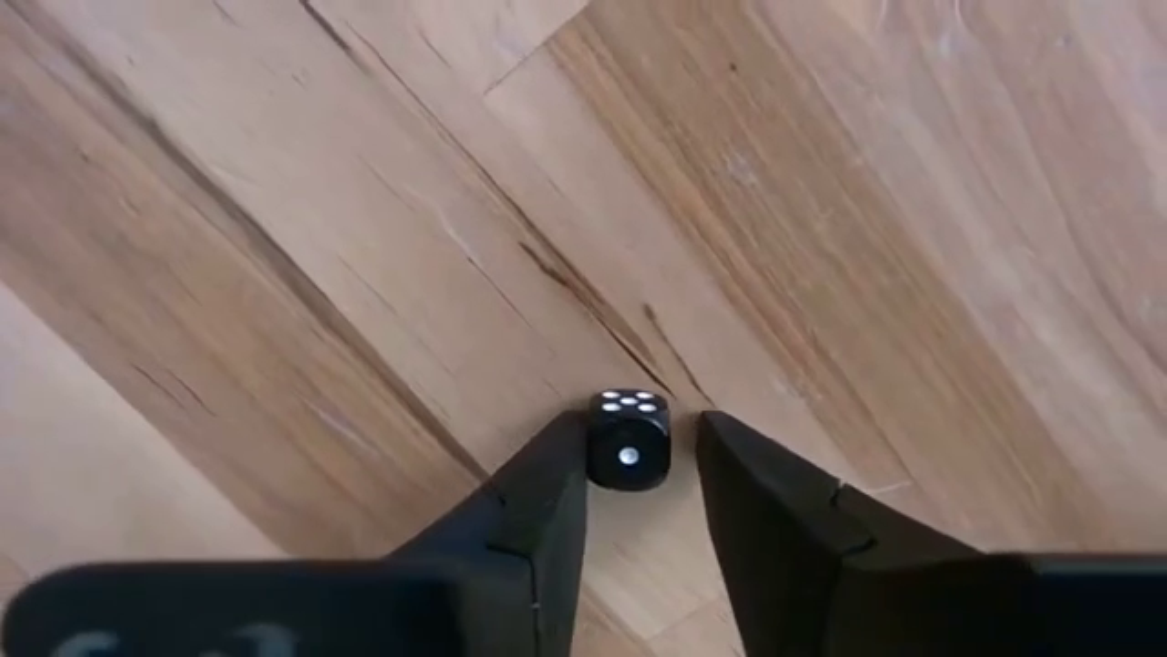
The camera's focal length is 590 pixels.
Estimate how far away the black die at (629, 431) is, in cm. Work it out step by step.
Actual size ≈ 1.7 cm
Edge pixels: (629, 389), (629, 490)
Apparent size = 490 - 389 = 101 px
Depth = focal length * actual size / apparent size = 590 * 1.7 / 101 = 9.9 cm
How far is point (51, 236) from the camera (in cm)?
10.1
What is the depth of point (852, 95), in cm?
9.4
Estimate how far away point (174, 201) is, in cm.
9.9
